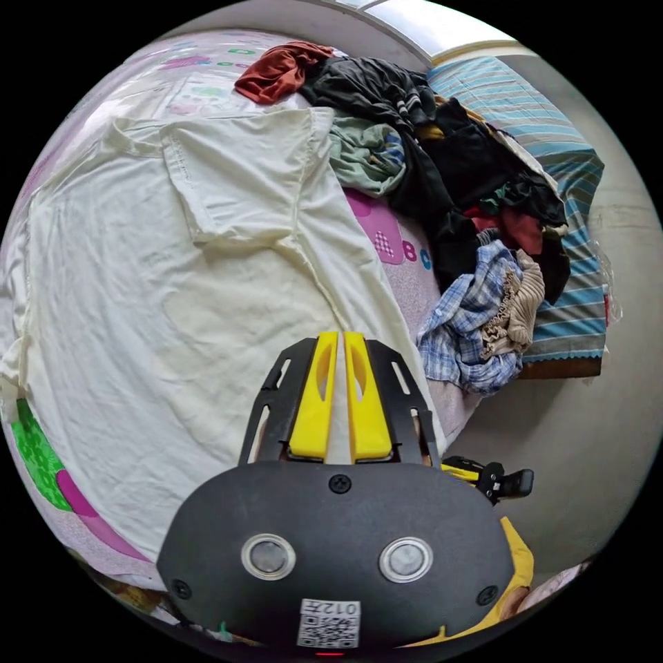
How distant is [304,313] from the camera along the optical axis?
0.261m

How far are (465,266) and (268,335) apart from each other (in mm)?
617

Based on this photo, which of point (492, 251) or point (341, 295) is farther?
point (492, 251)

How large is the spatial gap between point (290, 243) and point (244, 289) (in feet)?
0.308

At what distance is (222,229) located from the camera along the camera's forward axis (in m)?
0.201

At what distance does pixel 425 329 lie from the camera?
0.436m

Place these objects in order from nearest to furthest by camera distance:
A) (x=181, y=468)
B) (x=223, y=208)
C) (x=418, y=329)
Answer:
1. (x=181, y=468)
2. (x=223, y=208)
3. (x=418, y=329)

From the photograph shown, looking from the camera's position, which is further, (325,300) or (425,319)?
(425,319)

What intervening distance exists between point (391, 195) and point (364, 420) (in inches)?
21.92

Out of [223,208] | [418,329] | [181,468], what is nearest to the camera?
[181,468]

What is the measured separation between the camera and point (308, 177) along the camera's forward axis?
10.62 inches

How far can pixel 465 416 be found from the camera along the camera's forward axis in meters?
0.617

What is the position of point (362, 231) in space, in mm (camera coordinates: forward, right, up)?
(336, 58, 200)

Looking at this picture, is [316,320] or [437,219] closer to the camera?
[316,320]

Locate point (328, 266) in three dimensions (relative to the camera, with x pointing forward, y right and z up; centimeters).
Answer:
(28.7, -0.6, 10.8)

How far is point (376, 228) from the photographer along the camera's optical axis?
398 mm

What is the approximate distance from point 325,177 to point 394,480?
0.415 meters

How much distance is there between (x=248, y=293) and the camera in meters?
0.224

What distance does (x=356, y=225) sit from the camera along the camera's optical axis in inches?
12.90

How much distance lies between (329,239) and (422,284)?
0.312 m

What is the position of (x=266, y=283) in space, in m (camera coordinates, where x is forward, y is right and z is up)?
(0.238, -0.086, 0.068)

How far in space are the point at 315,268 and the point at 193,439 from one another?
28.0 cm

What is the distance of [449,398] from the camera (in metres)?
0.524
